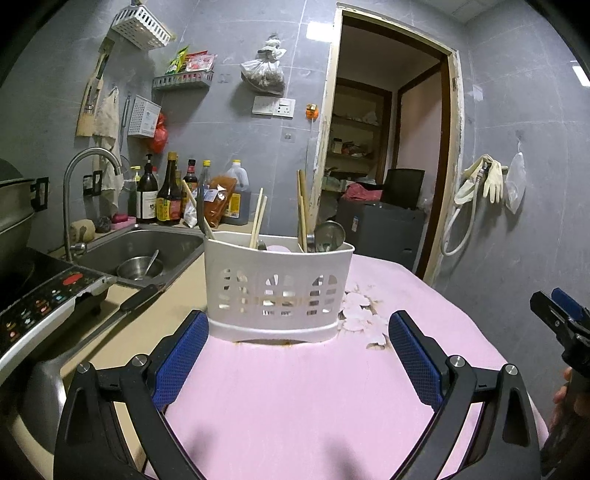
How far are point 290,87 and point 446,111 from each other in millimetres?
885

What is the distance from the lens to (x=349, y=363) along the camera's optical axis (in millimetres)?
249

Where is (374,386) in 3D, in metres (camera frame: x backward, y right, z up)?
(-0.213, 0.088, -0.155)

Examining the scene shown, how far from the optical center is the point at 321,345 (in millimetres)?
279

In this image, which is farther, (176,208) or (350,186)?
(350,186)

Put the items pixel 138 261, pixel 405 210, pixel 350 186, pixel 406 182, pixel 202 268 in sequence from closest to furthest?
pixel 202 268 < pixel 138 261 < pixel 405 210 < pixel 406 182 < pixel 350 186

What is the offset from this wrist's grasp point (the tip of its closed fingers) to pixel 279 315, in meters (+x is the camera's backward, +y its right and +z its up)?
(-0.133, -0.020, -0.044)

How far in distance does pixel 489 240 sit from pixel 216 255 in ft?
3.721

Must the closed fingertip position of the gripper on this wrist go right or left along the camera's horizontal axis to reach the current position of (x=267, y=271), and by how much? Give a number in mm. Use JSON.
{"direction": "left", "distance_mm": 31}

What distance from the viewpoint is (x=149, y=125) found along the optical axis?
2.089ft

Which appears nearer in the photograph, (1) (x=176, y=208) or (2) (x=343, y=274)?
(2) (x=343, y=274)

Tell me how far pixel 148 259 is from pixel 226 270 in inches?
22.91

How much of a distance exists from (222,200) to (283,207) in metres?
0.263

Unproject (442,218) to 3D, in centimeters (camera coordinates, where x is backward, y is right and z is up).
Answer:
(-100.7, 77.1, 16.5)

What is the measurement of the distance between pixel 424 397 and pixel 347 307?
0.323 meters

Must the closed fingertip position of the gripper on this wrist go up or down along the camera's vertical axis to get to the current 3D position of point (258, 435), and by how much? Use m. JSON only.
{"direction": "down", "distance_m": 0.123}

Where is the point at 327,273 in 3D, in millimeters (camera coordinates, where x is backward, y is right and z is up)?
(-263, 36, -28)

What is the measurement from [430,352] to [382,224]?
1379 mm

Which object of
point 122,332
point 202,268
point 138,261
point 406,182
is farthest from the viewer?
point 406,182

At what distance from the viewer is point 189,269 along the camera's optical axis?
43.0cm

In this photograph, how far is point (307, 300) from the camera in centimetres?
26.6

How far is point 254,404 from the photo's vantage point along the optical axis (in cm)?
17.7

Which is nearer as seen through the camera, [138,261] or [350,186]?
[138,261]

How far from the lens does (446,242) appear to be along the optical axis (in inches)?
39.39

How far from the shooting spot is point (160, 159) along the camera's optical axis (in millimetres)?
830

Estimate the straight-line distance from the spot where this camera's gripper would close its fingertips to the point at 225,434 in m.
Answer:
0.135

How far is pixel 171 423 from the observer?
12.9cm
